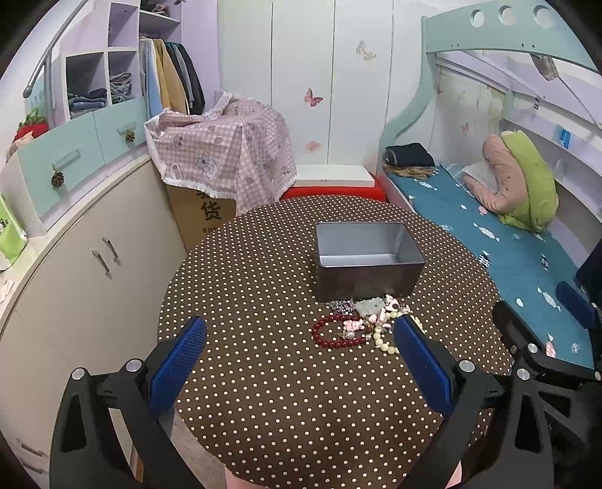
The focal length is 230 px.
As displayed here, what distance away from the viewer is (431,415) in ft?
0.59

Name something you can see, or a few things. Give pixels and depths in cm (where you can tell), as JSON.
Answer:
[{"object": "red bead bracelet", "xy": [326, 338]}, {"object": "cream cabinet", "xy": [82, 271]}, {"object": "red stool", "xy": [334, 192]}, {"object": "pink checked cloth", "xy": [225, 158], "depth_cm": 83.8}, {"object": "silvery chain", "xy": [340, 306]}, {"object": "round polka-dot table", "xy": [263, 376], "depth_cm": 23.5}]

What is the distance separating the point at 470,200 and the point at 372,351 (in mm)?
1444

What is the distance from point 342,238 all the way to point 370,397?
0.24 metres

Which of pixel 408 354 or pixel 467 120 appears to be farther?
pixel 467 120

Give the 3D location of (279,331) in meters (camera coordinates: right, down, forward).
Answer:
(-0.029, 0.100, 0.282)

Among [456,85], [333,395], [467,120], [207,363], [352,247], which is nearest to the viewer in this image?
[333,395]

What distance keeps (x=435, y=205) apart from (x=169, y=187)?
4.518 ft

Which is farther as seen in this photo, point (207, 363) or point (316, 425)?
point (207, 363)

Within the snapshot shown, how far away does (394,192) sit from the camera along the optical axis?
1341 mm

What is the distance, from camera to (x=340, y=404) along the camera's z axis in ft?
0.68

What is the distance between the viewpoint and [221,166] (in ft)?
2.80

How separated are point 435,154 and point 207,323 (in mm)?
1934

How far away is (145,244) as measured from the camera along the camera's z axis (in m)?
0.84

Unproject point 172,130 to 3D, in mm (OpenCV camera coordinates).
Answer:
(-580, -544, 818)

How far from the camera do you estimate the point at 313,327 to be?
0.933 ft

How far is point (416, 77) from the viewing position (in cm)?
115.8

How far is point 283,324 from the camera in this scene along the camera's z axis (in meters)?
0.29
